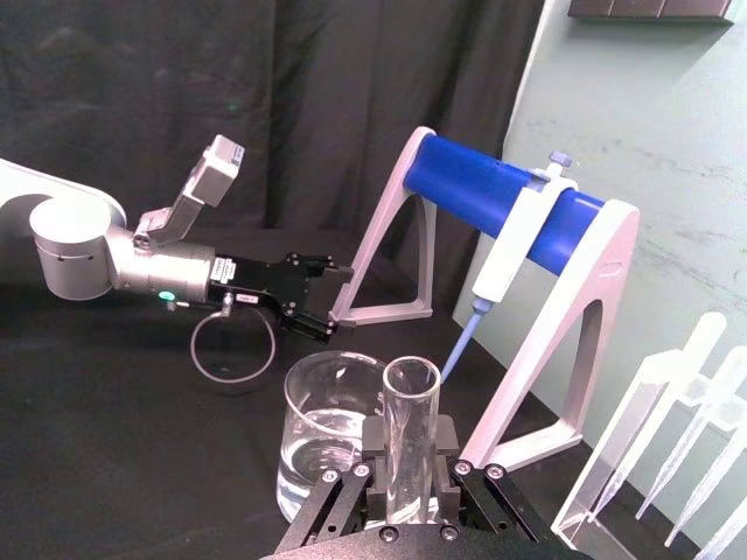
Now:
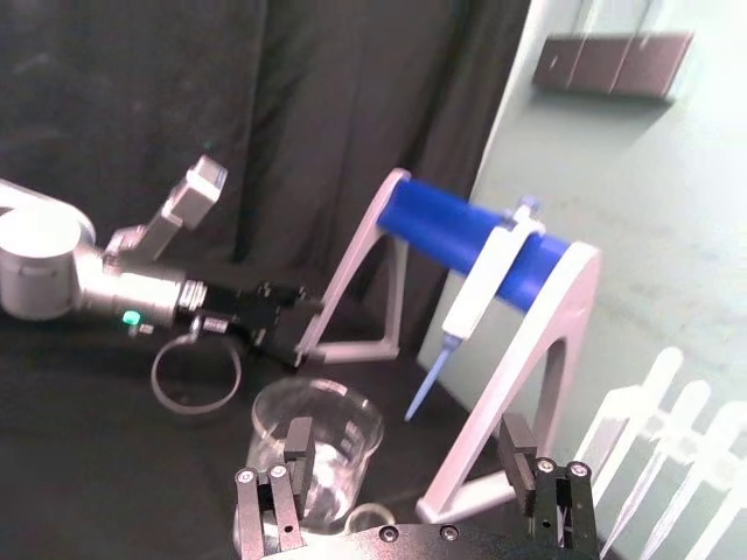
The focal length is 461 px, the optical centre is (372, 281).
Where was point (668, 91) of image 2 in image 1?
[725, 12]
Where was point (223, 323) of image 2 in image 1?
[254, 297]
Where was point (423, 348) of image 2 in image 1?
[457, 307]
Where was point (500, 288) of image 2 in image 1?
[530, 251]
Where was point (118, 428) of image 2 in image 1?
[165, 399]
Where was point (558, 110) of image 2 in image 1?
[598, 42]
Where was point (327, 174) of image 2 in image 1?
[353, 131]
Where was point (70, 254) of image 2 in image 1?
[103, 238]
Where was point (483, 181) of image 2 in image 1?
[518, 123]
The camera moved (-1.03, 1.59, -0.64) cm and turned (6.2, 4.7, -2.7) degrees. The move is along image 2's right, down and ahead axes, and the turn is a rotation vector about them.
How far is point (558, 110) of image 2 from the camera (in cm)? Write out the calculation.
In image 1: (598, 42)
Lens distortion: small
With the camera's turn undone = (598, 42) rotated by (-6.2, -4.7, 2.7) degrees = (553, 118)
Disparity in y = 118 - 110 = 8 px, too small to triangulate
Estimated depth ≈ 85.4 cm
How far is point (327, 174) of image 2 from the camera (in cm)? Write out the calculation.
In image 1: (353, 131)
Lens distortion: small
With the camera's turn undone = (353, 131) rotated by (-6.2, -4.7, 2.7) degrees = (322, 182)
Disparity in y = 182 - 174 = 8 px, too small to triangulate
Estimated depth ≈ 91.0 cm
